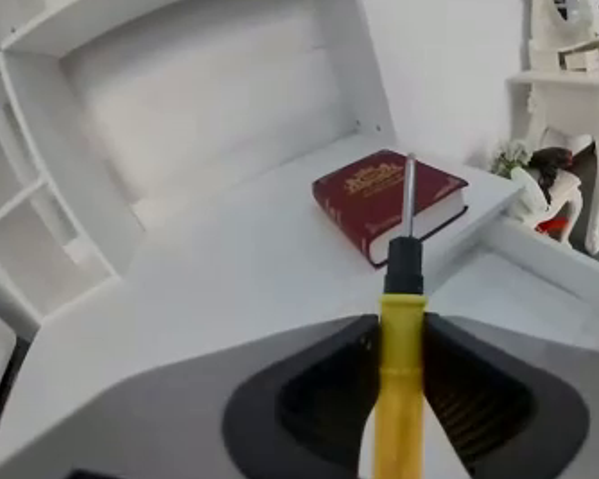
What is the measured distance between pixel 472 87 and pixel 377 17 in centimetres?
47.1

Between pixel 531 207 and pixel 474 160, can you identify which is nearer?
pixel 531 207

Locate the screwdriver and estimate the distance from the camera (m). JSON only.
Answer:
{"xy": [399, 393], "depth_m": 0.096}

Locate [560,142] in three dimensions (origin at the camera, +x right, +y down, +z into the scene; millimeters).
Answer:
(1075, -379, 731)

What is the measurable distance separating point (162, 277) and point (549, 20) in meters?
1.590

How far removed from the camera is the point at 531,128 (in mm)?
784

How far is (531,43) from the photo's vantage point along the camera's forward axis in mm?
635

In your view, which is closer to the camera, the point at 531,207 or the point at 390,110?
the point at 390,110

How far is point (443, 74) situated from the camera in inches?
28.75

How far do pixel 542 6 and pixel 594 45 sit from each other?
1.216ft

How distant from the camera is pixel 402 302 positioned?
101 mm

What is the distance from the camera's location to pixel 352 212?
1.134ft

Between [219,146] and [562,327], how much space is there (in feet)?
2.814

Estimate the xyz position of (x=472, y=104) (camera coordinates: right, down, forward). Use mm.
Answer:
(645, -516, 804)

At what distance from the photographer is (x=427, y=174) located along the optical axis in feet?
1.101

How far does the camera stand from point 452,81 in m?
0.749

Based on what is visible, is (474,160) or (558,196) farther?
(474,160)

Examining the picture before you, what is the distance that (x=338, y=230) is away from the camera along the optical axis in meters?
0.408
